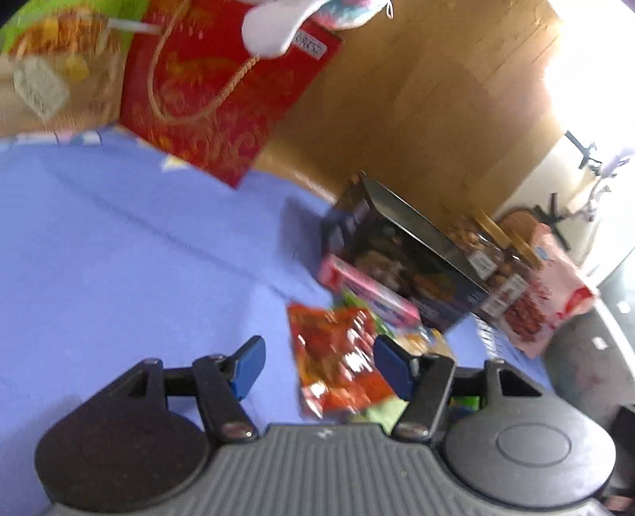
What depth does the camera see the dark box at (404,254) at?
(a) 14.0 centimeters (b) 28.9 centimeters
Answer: (b) 28.9 centimeters
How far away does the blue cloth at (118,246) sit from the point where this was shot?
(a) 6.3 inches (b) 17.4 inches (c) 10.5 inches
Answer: (a) 6.3 inches
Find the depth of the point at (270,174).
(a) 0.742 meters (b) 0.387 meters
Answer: (b) 0.387 meters
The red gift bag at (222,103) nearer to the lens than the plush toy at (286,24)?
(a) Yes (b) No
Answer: (b) No
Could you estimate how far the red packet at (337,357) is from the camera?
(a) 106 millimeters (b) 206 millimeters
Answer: (b) 206 millimeters
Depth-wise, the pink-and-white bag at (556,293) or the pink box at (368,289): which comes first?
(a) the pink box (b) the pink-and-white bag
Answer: (a) the pink box
